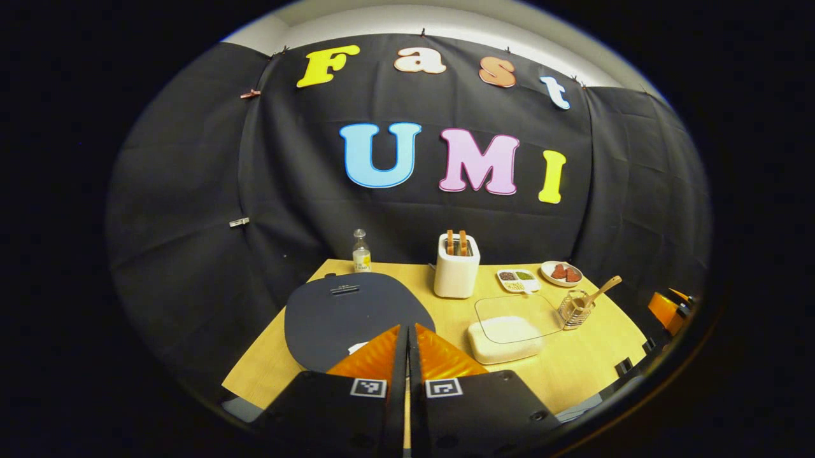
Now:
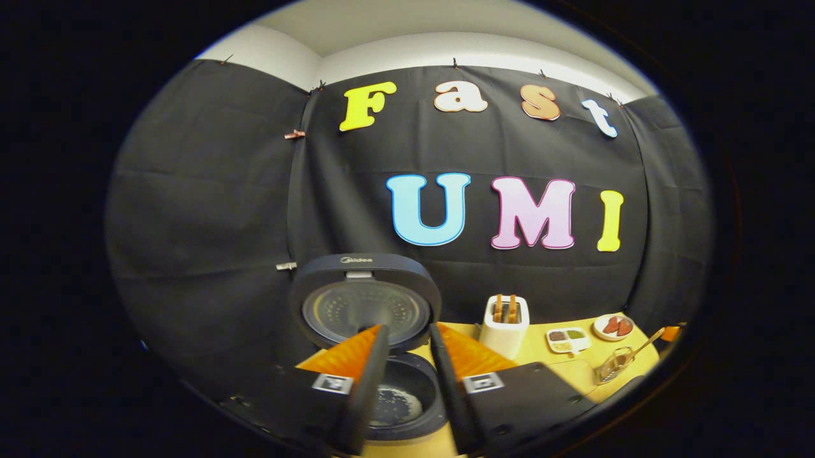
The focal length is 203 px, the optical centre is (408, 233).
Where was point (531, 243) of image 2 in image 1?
[476, 187]
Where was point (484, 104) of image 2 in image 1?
[442, 68]
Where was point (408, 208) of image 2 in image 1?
[360, 153]
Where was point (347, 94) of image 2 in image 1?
[310, 56]
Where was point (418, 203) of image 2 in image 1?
[369, 149]
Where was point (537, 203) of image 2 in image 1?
[482, 153]
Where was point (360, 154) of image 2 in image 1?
[314, 106]
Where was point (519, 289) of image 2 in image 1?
[467, 229]
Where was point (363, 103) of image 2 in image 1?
[324, 63]
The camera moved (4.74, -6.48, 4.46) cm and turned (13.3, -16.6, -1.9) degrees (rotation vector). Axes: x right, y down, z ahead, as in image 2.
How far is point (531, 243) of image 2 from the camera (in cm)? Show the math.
In image 1: (476, 187)
Lens distortion: too large to triangulate
Depth by eye ≈ 65.9 cm
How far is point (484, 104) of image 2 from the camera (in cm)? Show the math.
In image 1: (442, 68)
Lens distortion: too large to triangulate
Depth by eye ≈ 66.5 cm
